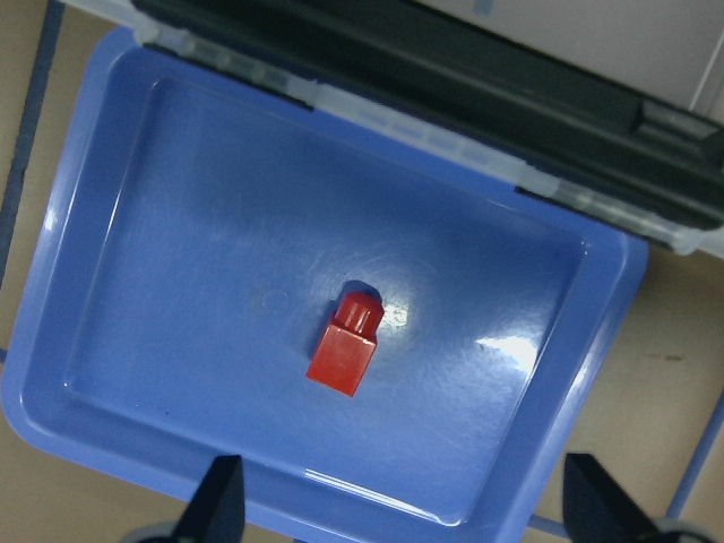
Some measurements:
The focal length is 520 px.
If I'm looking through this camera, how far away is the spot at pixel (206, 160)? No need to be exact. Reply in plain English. The spot at pixel (206, 160) sits about 32 cm away.
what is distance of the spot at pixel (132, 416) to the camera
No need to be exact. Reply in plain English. 34 cm or so.
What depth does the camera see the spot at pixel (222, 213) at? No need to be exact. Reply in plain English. It's about 32 cm away.
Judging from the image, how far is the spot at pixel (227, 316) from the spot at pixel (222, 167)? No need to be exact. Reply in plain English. Estimated: 9 cm.
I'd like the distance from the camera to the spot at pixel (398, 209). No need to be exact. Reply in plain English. About 32 cm from the camera.
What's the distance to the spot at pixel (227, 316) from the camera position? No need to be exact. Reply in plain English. Roughly 34 cm from the viewpoint.
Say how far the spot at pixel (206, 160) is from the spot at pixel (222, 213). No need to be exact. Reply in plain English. Just about 3 cm.
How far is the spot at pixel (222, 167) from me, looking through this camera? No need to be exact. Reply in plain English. 32 cm, roughly.
